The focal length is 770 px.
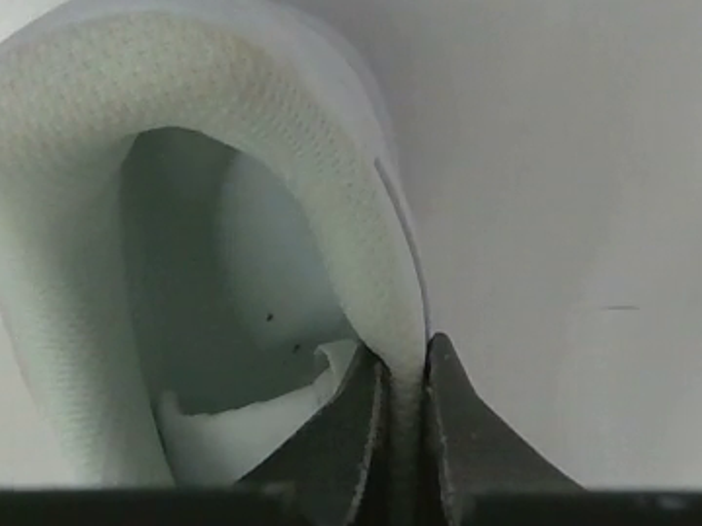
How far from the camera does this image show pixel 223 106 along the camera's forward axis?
0.384 feet

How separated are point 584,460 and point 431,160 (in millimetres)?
127

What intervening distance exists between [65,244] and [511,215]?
143mm

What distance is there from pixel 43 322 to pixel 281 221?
0.280ft

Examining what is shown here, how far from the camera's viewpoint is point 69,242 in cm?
14.1

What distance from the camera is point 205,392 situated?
0.646ft

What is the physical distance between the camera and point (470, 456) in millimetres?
86

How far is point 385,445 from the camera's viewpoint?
3.59 inches

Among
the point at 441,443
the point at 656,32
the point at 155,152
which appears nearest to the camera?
the point at 441,443

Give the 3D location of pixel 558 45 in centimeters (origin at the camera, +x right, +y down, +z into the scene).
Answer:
(6.3, -6.6, 22.4)

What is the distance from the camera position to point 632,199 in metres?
0.242

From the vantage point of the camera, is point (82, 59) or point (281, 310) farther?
point (281, 310)

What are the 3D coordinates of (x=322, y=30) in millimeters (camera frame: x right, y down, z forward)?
(-8, -65, 212)

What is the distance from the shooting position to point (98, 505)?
0.035 meters

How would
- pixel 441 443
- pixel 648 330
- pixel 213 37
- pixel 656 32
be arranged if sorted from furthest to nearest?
1. pixel 648 330
2. pixel 656 32
3. pixel 213 37
4. pixel 441 443

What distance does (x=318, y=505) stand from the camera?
0.072 meters

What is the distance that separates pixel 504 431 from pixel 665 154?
0.175m

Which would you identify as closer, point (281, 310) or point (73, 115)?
point (73, 115)

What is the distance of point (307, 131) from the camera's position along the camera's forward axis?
119 mm

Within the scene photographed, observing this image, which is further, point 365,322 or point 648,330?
point 648,330

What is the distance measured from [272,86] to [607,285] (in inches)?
6.74

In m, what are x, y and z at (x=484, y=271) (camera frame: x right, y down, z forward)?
(0.044, 0.003, 0.245)

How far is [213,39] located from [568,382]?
0.633 ft
